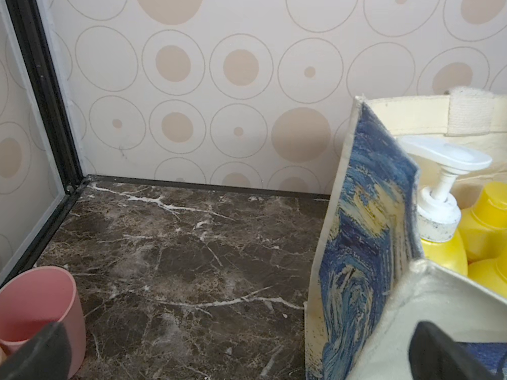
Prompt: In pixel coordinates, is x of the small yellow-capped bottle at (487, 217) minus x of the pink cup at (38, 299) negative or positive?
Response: positive

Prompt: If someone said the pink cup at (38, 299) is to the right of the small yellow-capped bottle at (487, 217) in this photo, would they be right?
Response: no

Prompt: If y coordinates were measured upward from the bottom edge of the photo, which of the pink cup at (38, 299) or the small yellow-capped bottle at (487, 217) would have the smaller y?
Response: the pink cup

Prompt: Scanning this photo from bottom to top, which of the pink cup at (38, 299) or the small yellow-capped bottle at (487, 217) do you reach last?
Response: the small yellow-capped bottle

